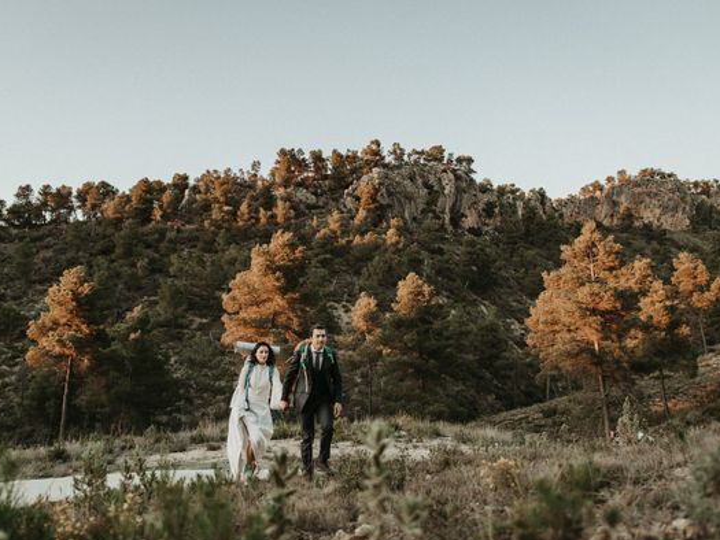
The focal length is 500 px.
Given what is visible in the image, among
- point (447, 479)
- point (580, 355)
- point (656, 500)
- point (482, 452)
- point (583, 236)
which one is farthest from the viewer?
point (583, 236)

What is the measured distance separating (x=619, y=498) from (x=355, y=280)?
47.1m

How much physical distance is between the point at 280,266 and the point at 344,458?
20.0m

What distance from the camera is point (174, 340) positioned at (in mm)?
38099

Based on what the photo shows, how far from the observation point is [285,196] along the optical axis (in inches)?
2869

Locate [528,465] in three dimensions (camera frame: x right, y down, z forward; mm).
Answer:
(1967, 2283, 5797)

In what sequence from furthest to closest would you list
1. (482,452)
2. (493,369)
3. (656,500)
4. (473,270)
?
1. (473,270)
2. (493,369)
3. (482,452)
4. (656,500)

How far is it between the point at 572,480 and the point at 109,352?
86.1ft

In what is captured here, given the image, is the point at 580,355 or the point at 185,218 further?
the point at 185,218

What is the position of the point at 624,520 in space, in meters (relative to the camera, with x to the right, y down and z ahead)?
(1.70, 1.61, 3.20)

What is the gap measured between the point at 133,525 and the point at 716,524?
3.46 metres

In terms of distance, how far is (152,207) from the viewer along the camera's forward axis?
66.2 meters

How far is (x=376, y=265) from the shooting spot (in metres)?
47.0

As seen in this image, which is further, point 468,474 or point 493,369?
point 493,369

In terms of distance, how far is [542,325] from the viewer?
27.1 metres

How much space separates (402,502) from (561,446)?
6918 mm

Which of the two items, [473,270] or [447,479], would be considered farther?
[473,270]

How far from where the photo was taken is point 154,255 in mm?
52002

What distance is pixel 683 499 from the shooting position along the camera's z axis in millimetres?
3312

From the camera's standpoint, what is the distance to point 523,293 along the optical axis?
5873 cm

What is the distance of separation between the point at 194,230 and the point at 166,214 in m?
7.39

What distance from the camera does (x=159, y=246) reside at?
5434 cm

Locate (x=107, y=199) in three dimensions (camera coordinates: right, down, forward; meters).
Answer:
(-35.37, -9.86, 69.71)
